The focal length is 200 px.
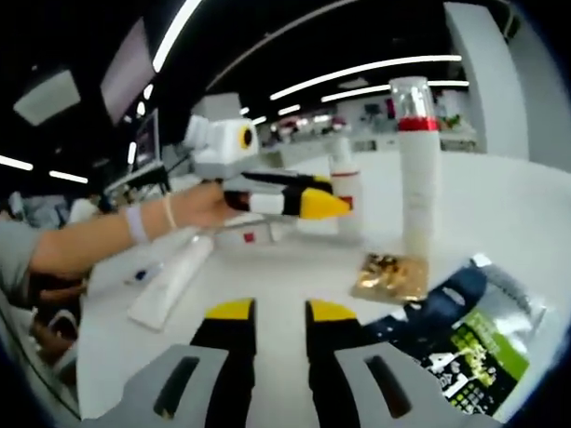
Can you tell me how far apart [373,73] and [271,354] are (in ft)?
16.06

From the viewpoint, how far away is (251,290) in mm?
180

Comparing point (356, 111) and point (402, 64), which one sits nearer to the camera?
point (402, 64)

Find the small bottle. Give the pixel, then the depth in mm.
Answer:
(345, 192), 198 mm

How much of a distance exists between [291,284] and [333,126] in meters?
4.92

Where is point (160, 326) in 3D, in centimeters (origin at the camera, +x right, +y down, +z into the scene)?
(-11.9, 10.8, 13.9)

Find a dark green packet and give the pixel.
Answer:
(461, 331)

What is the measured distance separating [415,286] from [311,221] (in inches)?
7.50

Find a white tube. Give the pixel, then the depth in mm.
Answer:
[172, 280], 188 mm

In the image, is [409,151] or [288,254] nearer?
[409,151]

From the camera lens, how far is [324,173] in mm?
629

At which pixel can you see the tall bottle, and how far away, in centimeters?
(415, 178), 14.2 centimeters

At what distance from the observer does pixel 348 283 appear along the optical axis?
16.2 centimetres

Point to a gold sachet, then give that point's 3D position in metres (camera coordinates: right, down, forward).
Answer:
(388, 275), at (0.091, 0.055, 0.152)

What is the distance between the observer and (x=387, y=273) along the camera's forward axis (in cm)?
15.5

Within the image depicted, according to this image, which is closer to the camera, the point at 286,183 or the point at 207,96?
the point at 286,183

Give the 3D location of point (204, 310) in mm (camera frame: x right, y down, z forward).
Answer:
(-77, 92, 162)

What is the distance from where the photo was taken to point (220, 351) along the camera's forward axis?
59 mm

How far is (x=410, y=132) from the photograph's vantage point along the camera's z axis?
0.431ft

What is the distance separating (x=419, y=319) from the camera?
0.324 feet

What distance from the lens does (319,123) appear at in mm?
4476

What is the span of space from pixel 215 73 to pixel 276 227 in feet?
13.52
